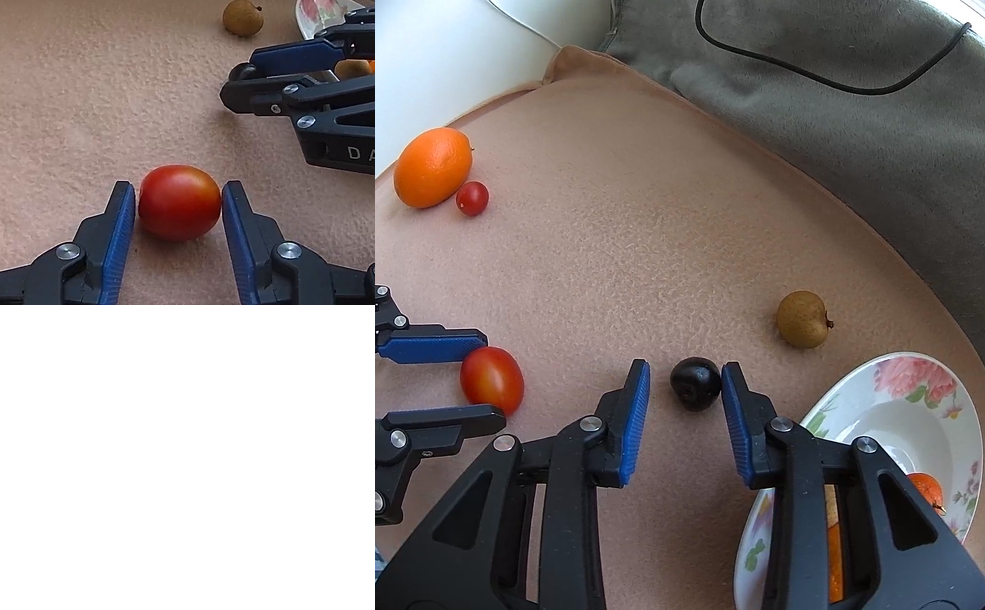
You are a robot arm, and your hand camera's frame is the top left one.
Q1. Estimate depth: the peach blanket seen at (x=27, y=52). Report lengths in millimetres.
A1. 161 millimetres

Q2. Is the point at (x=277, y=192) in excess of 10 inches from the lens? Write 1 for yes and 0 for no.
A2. 0

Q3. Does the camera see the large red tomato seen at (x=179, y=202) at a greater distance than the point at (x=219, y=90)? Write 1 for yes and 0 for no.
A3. 0

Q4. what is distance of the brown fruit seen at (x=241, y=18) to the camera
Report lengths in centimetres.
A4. 21.0 centimetres

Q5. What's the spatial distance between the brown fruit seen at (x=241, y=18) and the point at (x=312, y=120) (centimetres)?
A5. 13.1 centimetres

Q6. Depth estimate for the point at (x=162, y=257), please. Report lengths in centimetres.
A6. 12.5 centimetres

